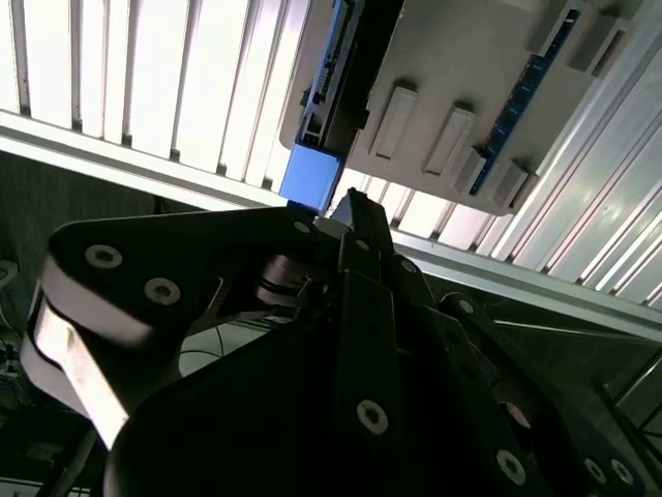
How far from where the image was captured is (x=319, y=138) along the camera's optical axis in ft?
0.56

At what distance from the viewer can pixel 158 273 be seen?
0.08m

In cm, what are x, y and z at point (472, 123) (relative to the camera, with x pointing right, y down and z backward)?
(10.5, -9.0, -30.1)

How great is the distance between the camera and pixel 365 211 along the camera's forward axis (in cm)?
14.9

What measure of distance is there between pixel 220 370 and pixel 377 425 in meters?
0.03

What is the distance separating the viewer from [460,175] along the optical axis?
325 millimetres

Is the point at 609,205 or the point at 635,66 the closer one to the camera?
the point at 635,66

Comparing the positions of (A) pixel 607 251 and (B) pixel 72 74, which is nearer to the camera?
(B) pixel 72 74

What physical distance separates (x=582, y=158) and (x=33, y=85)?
434 mm

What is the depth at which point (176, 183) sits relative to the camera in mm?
351

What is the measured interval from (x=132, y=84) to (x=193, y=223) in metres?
0.27

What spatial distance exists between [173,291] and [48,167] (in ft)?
4.55

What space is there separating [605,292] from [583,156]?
15.6 cm

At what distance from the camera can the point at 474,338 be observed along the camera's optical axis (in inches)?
4.39

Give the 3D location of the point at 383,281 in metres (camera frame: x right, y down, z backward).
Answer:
(0.016, 0.010, -0.120)

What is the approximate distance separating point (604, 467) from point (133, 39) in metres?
0.34

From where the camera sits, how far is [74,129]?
0.33 m

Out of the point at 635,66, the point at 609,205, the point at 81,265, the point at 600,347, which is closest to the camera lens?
the point at 81,265

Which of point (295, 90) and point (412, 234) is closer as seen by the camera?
point (295, 90)

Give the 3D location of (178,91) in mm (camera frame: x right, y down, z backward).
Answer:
(-115, -117, -309)

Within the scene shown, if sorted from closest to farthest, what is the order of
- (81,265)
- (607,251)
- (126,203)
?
(81,265)
(607,251)
(126,203)

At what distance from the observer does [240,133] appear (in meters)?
0.33

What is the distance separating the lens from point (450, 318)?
100mm
